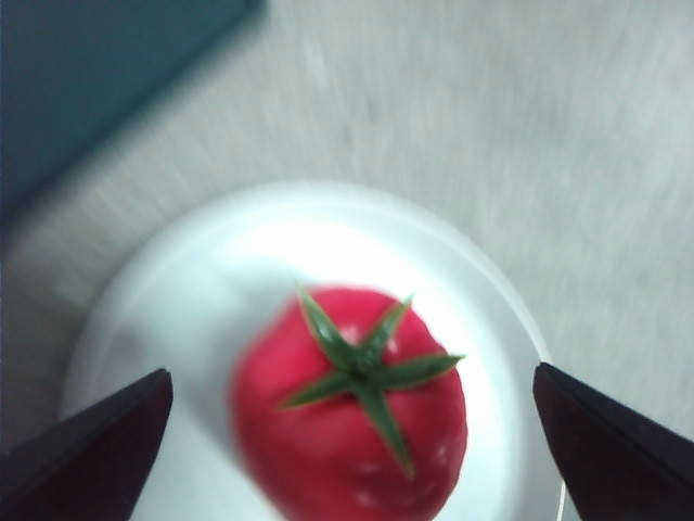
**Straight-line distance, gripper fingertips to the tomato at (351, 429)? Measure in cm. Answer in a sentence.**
It measures 3.1 cm.

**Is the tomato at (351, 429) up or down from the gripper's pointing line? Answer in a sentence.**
The gripper should go down.

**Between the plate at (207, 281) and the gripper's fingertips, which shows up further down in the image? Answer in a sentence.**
The gripper's fingertips are further down in the image.

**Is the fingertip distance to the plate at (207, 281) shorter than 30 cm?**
Yes.

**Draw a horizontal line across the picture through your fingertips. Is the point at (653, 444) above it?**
No.

